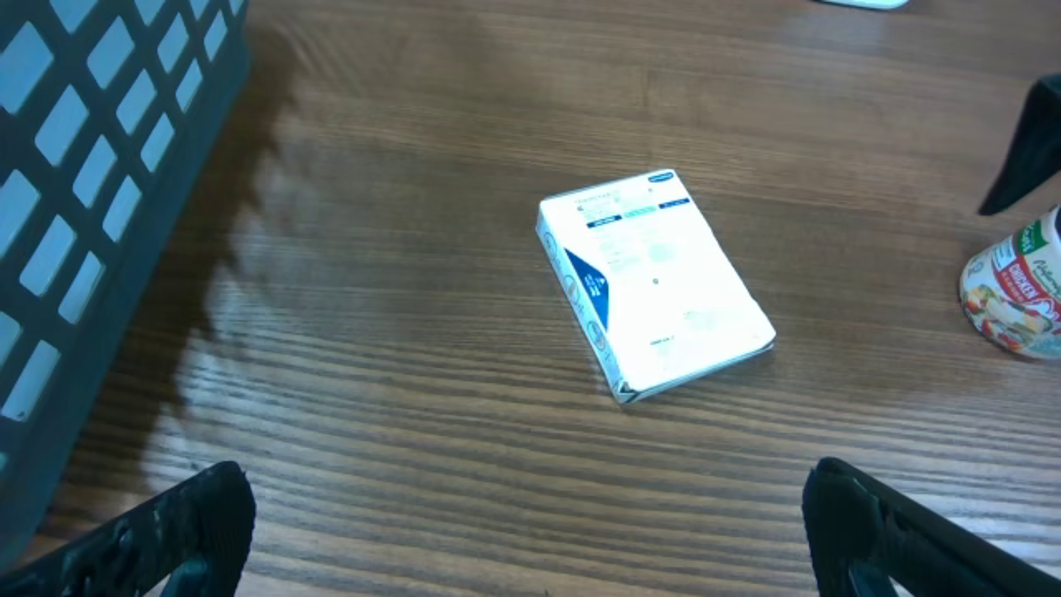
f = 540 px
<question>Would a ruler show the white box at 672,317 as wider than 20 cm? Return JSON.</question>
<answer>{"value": false}</answer>
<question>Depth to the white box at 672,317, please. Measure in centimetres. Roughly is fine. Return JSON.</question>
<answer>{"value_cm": 25}</answer>
